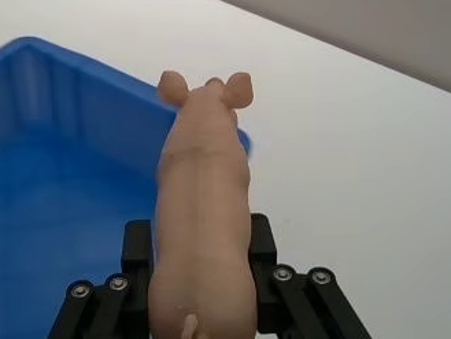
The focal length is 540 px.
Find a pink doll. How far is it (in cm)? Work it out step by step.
Location: (202, 194)
Opposite edges: (155, 210), (248, 208)
Size in pixels = √((248 - 155)² + (210 - 208)²) = 93 px
Real size ≈ 2.7 cm
Distance from the camera = focal length × real size / size in pixels = 540 × 2.7 / 93 = 15.7 cm
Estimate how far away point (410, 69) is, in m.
0.491
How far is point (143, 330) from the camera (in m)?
0.141
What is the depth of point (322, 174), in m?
0.389
